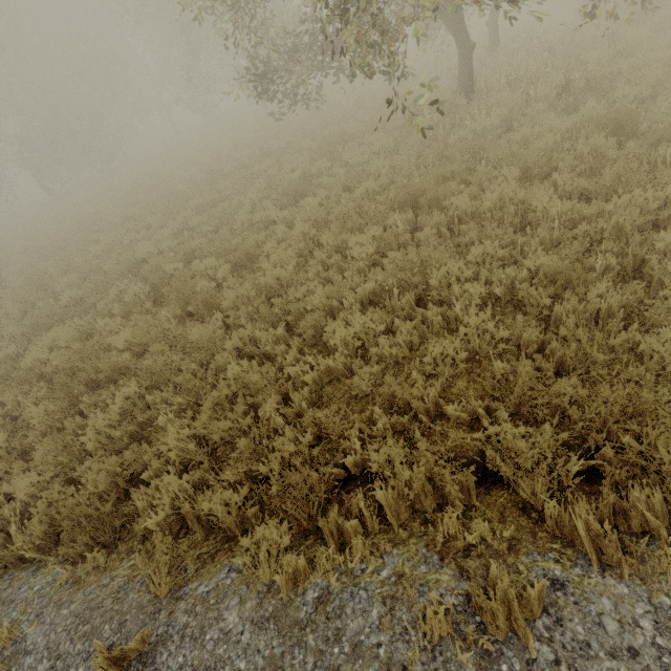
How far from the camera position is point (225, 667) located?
2301 mm

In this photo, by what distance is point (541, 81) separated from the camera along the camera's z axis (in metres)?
8.20

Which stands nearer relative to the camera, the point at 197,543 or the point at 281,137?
the point at 197,543

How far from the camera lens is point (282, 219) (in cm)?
852

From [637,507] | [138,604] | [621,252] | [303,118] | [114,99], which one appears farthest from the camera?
[114,99]

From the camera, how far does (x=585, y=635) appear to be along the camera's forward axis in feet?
6.19

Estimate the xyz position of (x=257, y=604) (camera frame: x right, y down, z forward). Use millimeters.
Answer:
(-596, 2052, 2561)

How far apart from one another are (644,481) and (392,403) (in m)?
2.22

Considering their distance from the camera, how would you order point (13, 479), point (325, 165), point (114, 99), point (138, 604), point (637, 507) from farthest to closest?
1. point (114, 99)
2. point (325, 165)
3. point (13, 479)
4. point (138, 604)
5. point (637, 507)

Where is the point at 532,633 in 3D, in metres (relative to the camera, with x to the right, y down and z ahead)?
(1.15, 1.74, 1.96)

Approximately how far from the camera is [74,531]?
347 centimetres

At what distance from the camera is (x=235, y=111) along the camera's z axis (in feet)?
97.6

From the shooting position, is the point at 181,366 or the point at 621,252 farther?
the point at 181,366

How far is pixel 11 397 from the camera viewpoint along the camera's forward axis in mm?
6145

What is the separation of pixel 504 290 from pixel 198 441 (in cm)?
455

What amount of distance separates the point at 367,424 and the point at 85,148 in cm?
3308

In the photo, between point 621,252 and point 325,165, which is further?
point 325,165

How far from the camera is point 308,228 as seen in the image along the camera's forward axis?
7480mm

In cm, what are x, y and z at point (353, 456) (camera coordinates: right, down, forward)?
(19, 123, 340)

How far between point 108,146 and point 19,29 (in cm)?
709

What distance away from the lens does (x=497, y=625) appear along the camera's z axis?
1979 millimetres
